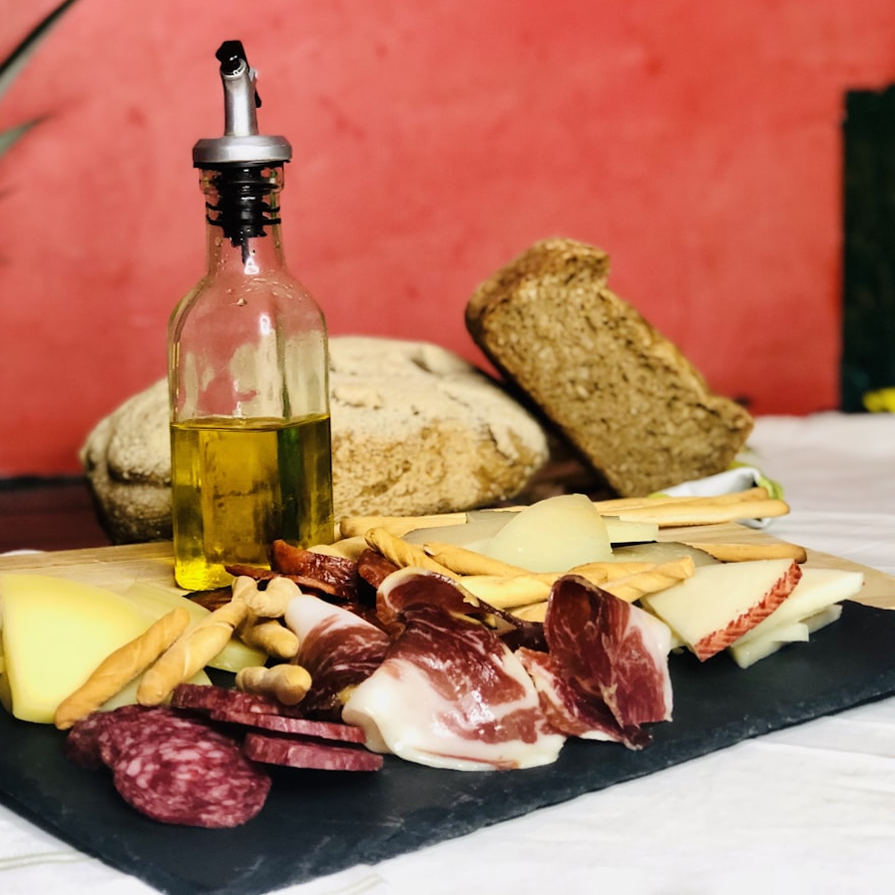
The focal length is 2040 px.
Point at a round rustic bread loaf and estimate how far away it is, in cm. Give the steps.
Pixel: (375, 440)
Endpoints: (84, 468), (539, 424)
Size in pixels = sqrt((539 - 84)**2 + (468 - 424)**2) = 457 px
Physical size ~ 19.8 cm
Distance = focal length * physical size / size in pixels = 2040 * 19.8 / 457 = 88.4 cm
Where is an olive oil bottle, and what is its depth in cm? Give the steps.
Pixel: (243, 364)
Endpoints: (227, 580), (235, 41)
Size in pixels = sqrt((235 - 227)**2 + (580 - 41)**2) = 539 px
Physical size ~ 19.0 cm
Distance = focal length * physical size / size in pixels = 2040 * 19.0 / 539 = 71.9 cm
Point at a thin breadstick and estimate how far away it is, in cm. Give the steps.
Pixel: (706, 512)
Endpoints: (609, 514), (788, 508)
Size in pixels = sqrt((788 - 609)**2 + (514 - 508)**2) = 179 px
Physical size ~ 7.3 cm
Distance = focal length * physical size / size in pixels = 2040 * 7.3 / 179 = 83.2 cm
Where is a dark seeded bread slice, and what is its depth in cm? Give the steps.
Pixel: (602, 371)
Endpoints: (496, 273), (713, 473)
Size in pixels = sqrt((713 - 496)**2 + (473 - 273)**2) = 295 px
Physical size ~ 13.5 cm
Distance = focal length * physical size / size in pixels = 2040 * 13.5 / 295 = 93.4 cm
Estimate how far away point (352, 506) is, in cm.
86.3
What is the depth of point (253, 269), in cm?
72.3
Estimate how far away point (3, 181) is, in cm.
114.9
